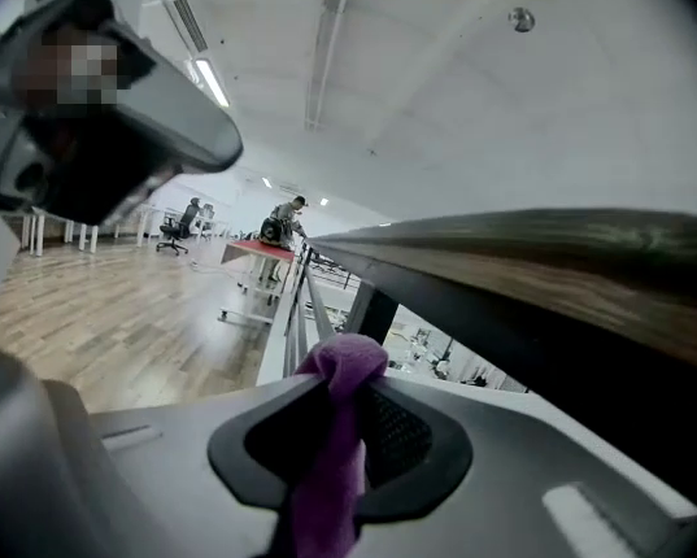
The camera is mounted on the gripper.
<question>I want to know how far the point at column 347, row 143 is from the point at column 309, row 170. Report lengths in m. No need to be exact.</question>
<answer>1.00 meters.</answer>
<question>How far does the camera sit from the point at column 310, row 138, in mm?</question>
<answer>3562 millimeters.</answer>
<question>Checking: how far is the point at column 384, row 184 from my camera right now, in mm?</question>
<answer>4152 millimeters.</answer>
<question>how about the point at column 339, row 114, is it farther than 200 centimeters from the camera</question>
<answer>Yes.</answer>
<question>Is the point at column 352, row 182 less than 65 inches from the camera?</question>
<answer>No.</answer>
